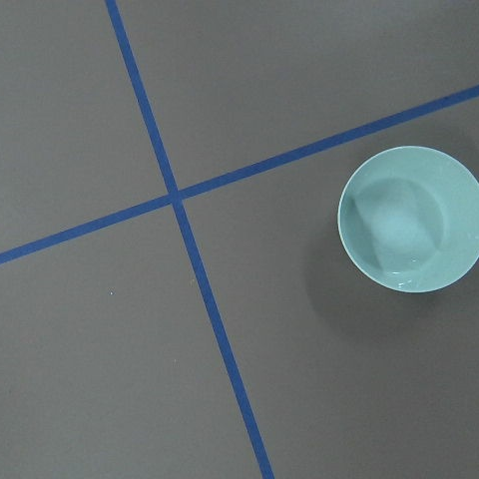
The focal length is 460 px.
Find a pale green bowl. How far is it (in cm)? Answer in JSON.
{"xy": [413, 209], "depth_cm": 42.8}
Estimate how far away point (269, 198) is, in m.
0.440
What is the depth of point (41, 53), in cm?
46.8
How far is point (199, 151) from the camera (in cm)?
44.9
